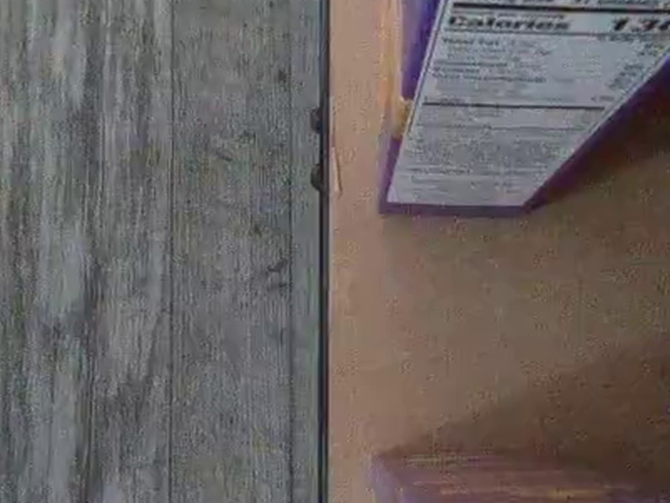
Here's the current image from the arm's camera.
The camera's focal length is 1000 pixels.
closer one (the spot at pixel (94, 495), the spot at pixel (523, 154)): the spot at pixel (523, 154)
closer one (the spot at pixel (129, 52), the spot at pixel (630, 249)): the spot at pixel (630, 249)
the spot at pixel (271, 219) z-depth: 16 inches
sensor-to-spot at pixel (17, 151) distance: 16 inches
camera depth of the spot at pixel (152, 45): 16 inches
